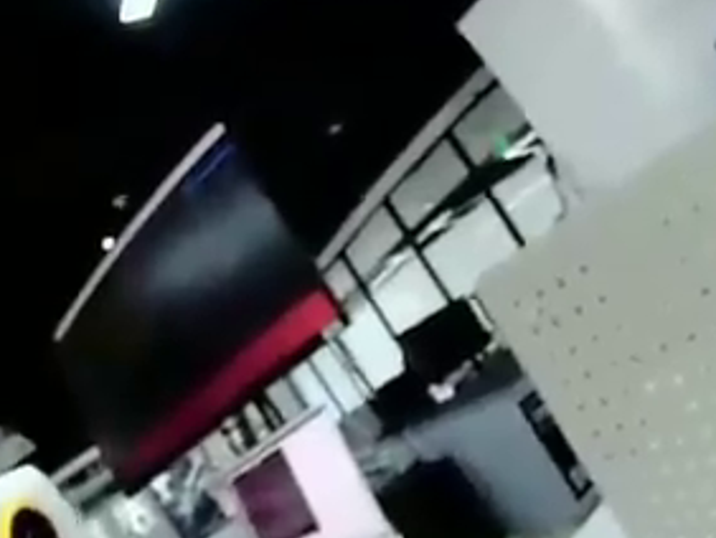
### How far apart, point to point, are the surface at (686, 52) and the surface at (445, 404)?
Around 2.25 m.

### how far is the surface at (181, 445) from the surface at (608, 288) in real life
I'd say 0.71 m.

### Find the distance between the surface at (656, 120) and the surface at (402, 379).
1.96 m

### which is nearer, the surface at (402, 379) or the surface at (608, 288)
It's the surface at (608, 288).

